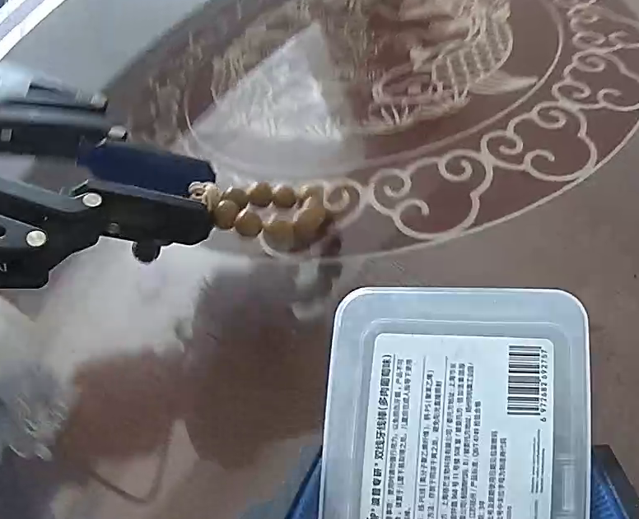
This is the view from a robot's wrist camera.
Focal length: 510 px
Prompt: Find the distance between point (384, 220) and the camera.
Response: 21.6 centimeters

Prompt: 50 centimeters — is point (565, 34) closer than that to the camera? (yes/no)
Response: Yes

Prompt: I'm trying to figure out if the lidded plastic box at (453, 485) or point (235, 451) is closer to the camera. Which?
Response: The lidded plastic box at (453, 485)

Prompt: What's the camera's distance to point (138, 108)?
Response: 36.5 centimeters

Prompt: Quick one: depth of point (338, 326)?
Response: 12.0 centimeters

